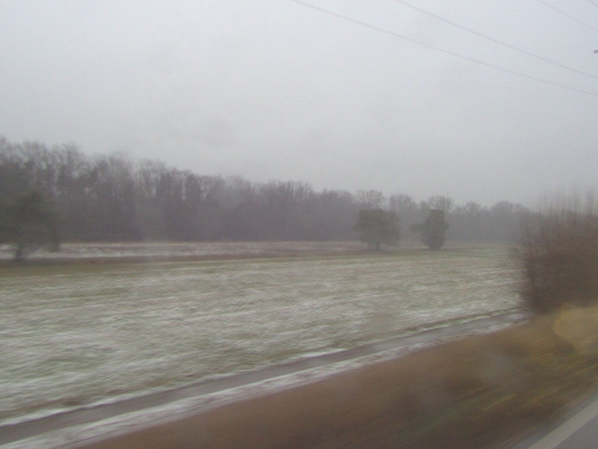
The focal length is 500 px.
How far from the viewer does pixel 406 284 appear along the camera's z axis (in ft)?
142

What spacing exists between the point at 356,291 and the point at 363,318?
36.7 feet

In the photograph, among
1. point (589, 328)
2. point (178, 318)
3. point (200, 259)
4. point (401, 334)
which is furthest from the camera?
point (200, 259)

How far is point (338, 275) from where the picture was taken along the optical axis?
51312 mm

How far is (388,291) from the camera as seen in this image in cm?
3799

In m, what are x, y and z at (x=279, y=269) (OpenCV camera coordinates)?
(-2.29, 4.93, 56.33)

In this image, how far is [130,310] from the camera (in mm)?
26575

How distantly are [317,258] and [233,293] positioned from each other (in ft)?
146

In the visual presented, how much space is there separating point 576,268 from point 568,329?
776 cm

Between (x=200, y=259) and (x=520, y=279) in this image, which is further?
(x=200, y=259)

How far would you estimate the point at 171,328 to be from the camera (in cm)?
2208

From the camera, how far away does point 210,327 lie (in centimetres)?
2237

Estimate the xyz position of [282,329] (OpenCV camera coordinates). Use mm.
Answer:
(-803, 4591, 22438)

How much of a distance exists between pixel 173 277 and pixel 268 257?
3312cm

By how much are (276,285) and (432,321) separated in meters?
18.2

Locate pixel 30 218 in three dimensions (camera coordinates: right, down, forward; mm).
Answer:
(-28661, -705, 50160)

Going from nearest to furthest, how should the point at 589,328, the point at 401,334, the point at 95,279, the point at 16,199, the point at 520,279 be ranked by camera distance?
the point at 589,328, the point at 520,279, the point at 401,334, the point at 95,279, the point at 16,199

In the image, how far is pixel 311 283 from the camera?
43.0 meters

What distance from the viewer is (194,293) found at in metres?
34.3

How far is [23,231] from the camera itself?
49.9 m

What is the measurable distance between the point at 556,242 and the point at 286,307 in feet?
54.6

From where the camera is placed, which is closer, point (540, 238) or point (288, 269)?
point (540, 238)

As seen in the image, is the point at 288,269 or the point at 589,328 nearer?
the point at 589,328
